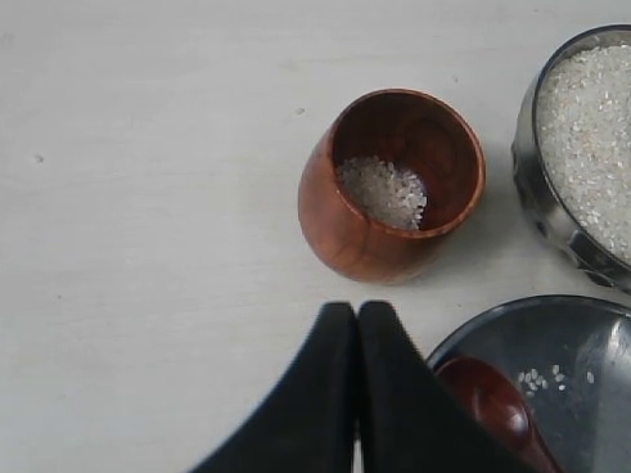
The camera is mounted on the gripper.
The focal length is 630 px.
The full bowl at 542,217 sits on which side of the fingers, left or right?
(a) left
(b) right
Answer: b
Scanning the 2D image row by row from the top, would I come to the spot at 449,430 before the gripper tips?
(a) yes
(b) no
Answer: b
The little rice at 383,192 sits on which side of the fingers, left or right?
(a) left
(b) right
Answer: b
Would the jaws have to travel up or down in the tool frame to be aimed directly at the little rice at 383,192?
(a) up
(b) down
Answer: b
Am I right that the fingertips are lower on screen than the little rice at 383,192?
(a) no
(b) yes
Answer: b
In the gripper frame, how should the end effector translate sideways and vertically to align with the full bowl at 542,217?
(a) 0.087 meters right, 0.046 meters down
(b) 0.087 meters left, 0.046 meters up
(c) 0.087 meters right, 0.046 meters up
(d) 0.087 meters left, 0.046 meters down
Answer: a
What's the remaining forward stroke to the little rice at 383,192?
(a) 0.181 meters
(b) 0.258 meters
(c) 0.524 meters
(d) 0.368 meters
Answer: a
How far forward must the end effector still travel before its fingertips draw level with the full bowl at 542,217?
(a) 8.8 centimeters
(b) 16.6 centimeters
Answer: b
